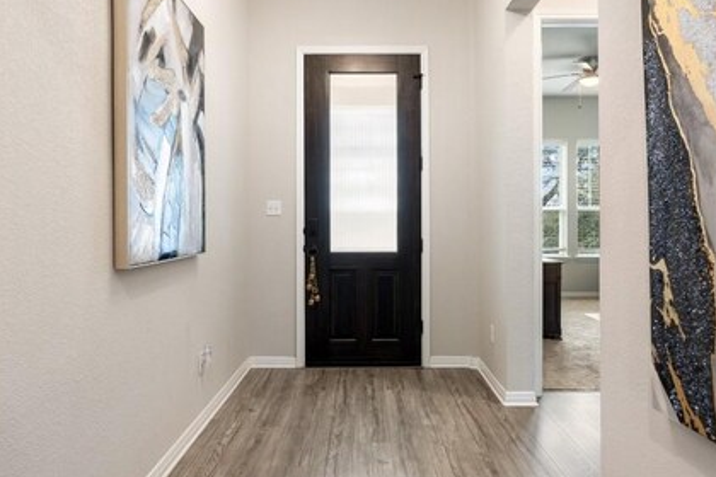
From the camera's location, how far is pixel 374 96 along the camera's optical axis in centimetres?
397

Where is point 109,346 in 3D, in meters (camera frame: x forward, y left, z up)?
(1.79, 0.83, -0.36)

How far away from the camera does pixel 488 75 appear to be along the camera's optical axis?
11.6 ft

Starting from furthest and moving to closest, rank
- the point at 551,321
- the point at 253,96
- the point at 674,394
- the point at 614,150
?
the point at 551,321 > the point at 253,96 > the point at 614,150 > the point at 674,394

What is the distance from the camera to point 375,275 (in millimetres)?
4003

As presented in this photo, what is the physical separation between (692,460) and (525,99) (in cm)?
225

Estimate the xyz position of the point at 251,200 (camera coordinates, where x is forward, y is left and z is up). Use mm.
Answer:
(3975, 793, 288)

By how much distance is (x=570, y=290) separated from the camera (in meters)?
7.98

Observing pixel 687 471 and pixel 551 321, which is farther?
pixel 551 321

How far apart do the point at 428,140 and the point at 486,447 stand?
2.23m

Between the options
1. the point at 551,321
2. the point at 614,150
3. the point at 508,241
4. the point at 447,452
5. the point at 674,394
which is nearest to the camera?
the point at 674,394

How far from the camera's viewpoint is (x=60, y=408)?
1508mm

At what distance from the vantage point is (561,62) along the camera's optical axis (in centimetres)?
607

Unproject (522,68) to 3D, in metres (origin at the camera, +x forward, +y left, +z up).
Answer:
(3.11, -0.98, 1.01)

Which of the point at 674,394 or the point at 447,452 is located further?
the point at 447,452

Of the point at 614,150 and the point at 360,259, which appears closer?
the point at 614,150

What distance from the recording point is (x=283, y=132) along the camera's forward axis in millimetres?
3980

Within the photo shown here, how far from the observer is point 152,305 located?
7.05ft

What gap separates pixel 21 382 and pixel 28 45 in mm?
850

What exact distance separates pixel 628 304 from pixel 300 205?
268cm

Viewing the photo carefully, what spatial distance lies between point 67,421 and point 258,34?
318 centimetres

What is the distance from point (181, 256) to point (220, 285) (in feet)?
2.76

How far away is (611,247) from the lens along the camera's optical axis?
1787 millimetres
